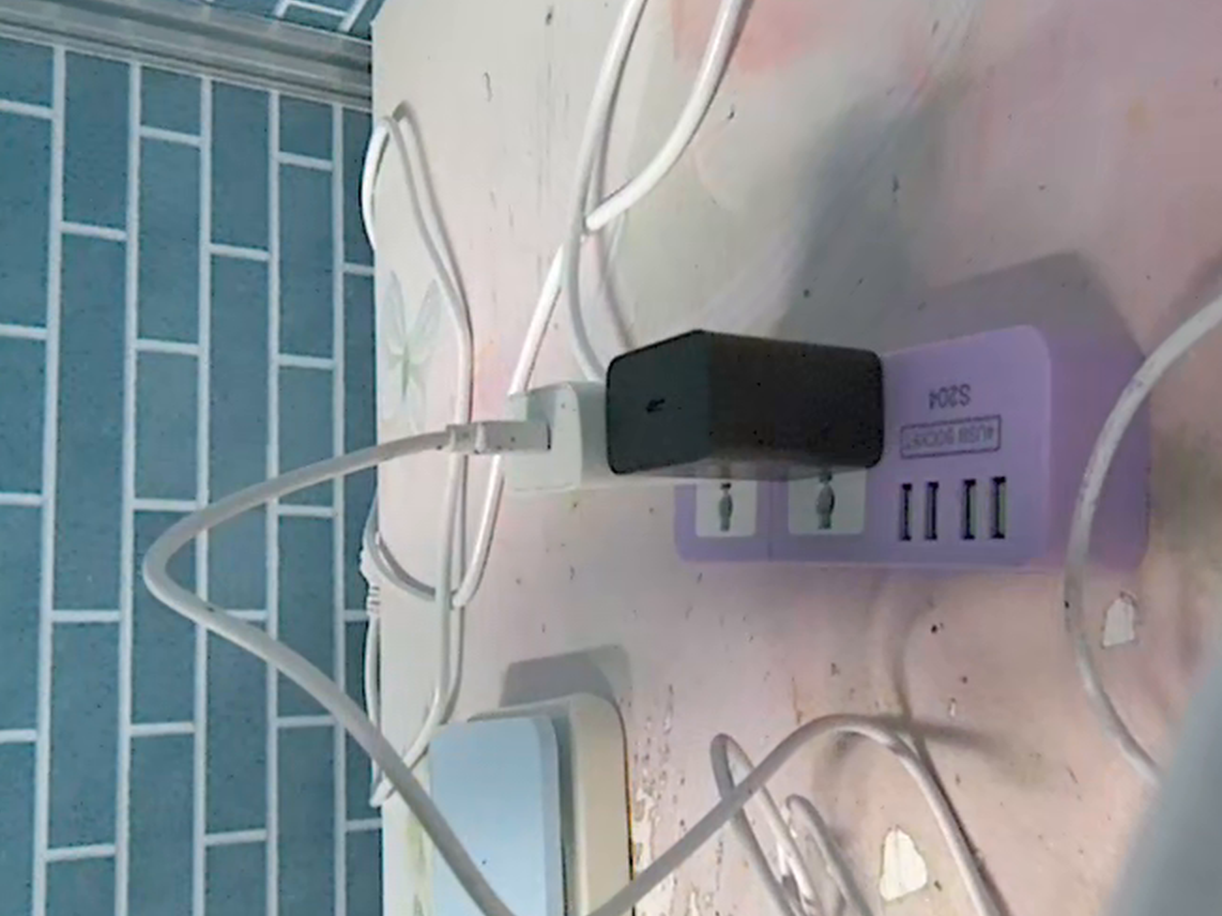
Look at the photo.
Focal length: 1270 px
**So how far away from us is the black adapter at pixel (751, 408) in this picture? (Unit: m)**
0.288

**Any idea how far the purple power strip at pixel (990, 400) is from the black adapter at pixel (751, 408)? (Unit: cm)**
5.3

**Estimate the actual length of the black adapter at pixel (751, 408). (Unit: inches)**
2.7

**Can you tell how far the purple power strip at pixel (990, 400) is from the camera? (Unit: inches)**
11.0

